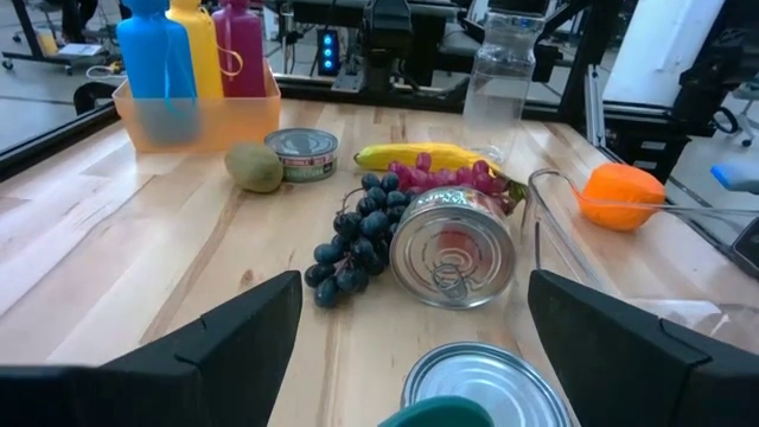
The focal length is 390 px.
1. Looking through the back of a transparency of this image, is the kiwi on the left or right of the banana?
right
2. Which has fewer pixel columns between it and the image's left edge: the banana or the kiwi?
the kiwi
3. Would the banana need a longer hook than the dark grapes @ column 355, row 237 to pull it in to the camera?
yes
